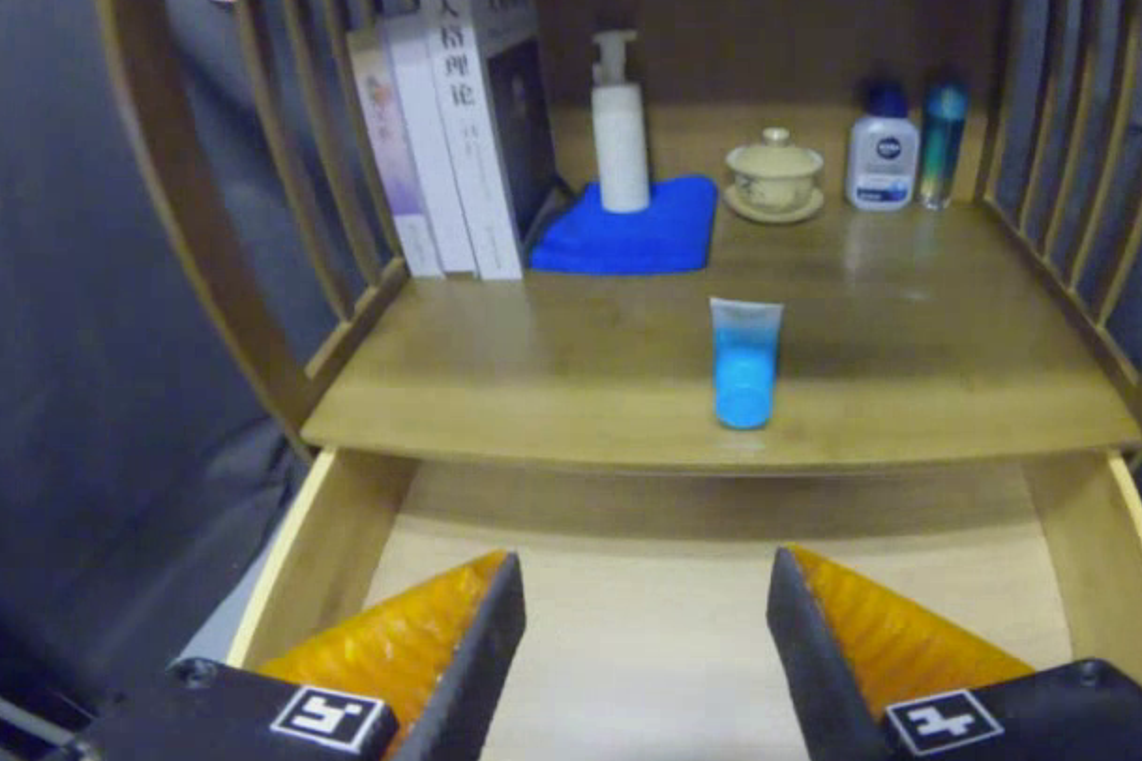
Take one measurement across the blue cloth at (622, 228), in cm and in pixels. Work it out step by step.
Actual span ≈ 14.3 cm
Endpoints: (544, 234), (712, 222)
Span in the image = sqrt((712 - 544)^2 + (234 - 222)^2) = 168 px
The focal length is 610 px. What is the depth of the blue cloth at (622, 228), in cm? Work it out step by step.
Distance from the camera = focal length * actual span / span in the image = 610 * 14.3 / 168 = 51.9 cm
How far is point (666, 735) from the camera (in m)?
0.267
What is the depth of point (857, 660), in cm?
8.7
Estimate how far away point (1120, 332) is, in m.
0.785
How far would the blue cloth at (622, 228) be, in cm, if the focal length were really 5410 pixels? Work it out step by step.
Distance from the camera = focal length * actual span / span in the image = 5410 * 14.3 / 168 = 460.5 cm
